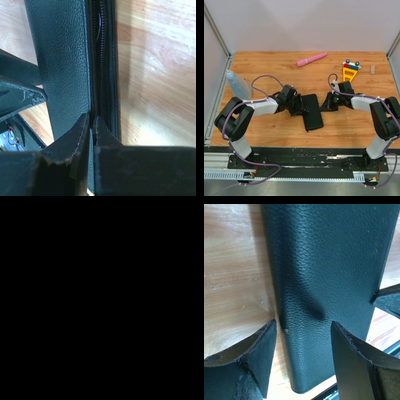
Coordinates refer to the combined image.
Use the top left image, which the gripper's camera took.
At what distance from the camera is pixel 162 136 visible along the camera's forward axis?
0.459ft

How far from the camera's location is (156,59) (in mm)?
119

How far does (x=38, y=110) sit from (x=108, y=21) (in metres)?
0.24

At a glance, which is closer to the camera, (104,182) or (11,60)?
(104,182)

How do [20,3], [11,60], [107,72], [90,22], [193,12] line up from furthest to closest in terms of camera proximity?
[20,3], [11,60], [107,72], [90,22], [193,12]

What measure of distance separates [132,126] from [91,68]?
0.06 m

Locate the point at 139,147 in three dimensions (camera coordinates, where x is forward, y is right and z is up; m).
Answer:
(0.034, 0.008, -0.009)

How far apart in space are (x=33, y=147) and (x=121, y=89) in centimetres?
37.6

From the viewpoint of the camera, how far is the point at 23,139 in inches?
19.19

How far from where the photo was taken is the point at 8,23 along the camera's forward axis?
0.28 metres

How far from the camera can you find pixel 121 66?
14.4 centimetres

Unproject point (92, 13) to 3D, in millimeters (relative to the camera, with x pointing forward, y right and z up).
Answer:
(123, -3, 57)

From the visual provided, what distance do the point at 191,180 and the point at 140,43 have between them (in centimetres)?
10.7

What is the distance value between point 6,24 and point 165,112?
282 mm

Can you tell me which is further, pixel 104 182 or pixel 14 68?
pixel 14 68

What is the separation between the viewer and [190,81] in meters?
0.11

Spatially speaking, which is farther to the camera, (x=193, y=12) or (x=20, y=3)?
(x=20, y=3)

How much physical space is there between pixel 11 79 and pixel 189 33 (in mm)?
150

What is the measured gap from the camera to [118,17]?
0.423 feet

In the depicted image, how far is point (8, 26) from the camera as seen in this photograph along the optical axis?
0.29 m

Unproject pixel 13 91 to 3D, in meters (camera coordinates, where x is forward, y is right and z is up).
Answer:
(0.175, -0.080, 0.007)

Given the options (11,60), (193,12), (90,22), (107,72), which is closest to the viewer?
(193,12)

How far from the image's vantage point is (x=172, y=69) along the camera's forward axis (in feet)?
0.37
